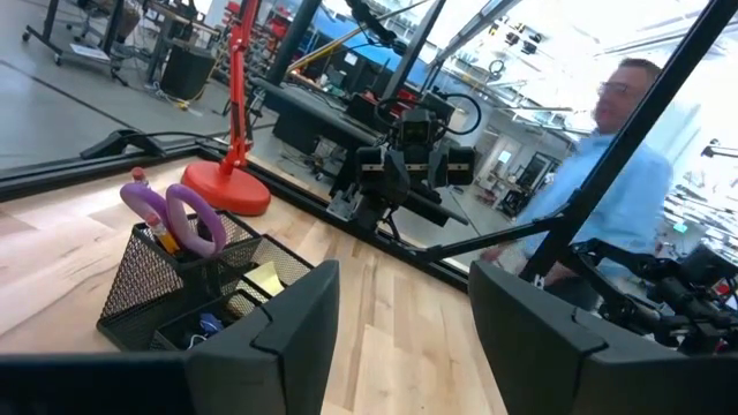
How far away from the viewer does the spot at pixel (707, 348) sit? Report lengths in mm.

598 mm.

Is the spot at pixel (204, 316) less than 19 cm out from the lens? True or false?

False.

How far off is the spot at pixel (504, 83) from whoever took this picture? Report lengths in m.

4.257 m.

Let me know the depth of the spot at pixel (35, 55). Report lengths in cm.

288.6 cm.

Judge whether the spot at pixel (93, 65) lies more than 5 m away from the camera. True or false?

False.

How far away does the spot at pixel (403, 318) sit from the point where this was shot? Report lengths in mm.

528 mm.

